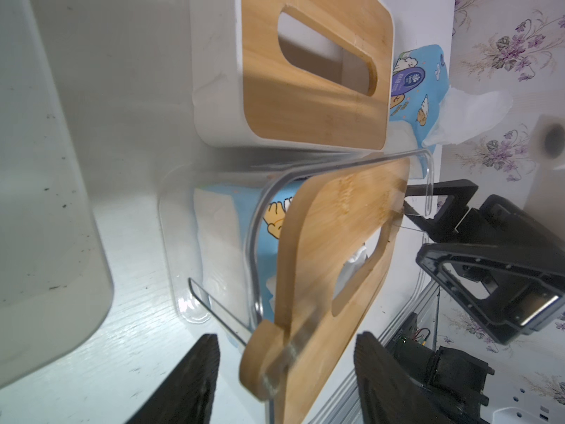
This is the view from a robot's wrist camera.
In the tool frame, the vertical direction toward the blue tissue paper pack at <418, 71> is up.
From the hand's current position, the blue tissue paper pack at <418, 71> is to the right.
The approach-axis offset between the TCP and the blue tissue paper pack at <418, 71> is 0.28 m.
